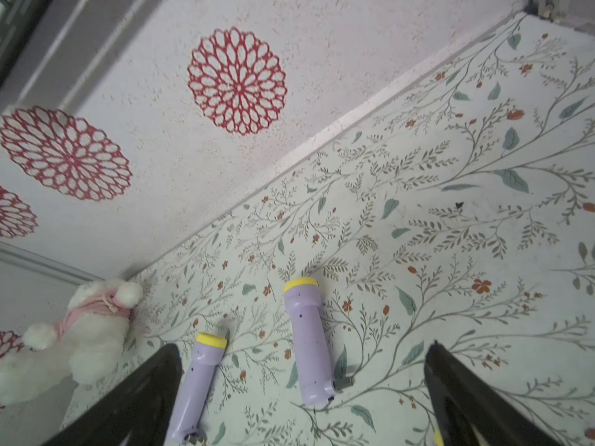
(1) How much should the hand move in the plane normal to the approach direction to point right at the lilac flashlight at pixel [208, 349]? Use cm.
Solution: left 13.8 and down 22.6
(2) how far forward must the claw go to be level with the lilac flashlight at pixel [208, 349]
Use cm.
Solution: 17.7
